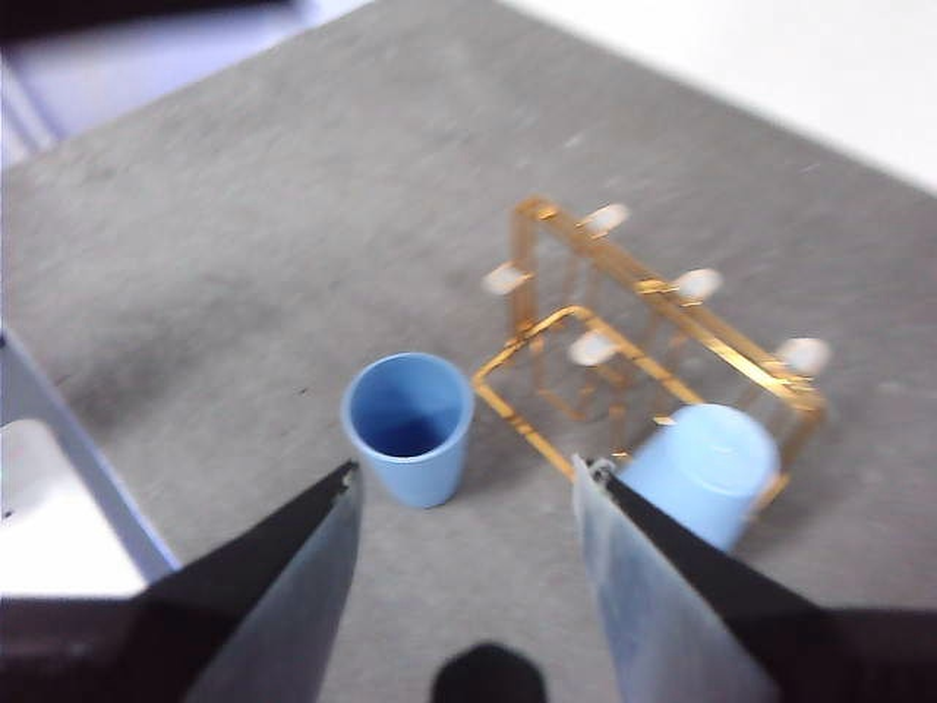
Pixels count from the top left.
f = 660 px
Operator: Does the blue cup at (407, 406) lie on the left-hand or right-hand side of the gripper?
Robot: Left
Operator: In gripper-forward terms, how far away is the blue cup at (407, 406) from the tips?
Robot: 323 mm
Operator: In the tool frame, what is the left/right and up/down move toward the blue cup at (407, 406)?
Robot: Left: 53 mm, down: 143 mm
